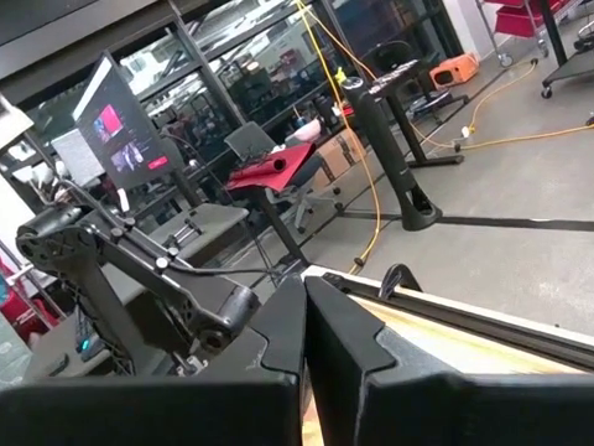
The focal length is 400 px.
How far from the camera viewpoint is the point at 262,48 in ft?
12.235

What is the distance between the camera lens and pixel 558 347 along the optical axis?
43.7 centimetres

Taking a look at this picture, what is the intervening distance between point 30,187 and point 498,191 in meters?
3.209

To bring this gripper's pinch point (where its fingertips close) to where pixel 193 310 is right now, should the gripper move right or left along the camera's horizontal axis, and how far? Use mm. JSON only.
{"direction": "left", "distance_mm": 114}

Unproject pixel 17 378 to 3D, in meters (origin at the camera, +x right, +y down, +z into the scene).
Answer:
(-1.322, 0.736, 1.800)

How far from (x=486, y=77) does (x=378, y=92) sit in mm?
2364

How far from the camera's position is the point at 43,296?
2125mm

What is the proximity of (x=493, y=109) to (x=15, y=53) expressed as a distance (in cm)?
385.9

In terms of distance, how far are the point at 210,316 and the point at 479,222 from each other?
215.0cm

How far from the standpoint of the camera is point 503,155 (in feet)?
9.187

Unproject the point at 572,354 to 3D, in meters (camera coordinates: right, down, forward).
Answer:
(0.278, 0.134, 0.423)

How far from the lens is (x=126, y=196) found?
1360mm

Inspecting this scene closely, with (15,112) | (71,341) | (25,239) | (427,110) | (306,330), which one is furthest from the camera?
(427,110)

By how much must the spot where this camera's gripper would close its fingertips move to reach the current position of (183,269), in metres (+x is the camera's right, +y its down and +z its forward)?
(-0.133, 0.035, 0.343)

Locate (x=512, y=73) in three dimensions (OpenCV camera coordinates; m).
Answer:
(2.148, -1.491, 4.132)

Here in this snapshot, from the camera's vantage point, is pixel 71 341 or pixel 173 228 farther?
pixel 173 228

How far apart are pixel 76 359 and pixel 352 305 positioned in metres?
1.150

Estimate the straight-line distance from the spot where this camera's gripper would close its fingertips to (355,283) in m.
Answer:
0.644

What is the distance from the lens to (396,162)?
8.243 feet

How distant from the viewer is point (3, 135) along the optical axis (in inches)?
109.63

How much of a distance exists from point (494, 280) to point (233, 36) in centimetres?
299.8

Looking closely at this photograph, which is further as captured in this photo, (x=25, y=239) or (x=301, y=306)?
(x=25, y=239)

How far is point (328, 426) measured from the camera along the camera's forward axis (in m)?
0.080

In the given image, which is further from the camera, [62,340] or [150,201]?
[150,201]

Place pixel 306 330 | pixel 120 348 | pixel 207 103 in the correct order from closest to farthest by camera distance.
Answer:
pixel 306 330 → pixel 120 348 → pixel 207 103

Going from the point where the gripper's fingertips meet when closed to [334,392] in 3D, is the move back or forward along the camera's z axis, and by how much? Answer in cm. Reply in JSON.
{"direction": "back", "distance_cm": 3.4}

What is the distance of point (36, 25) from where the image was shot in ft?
9.307
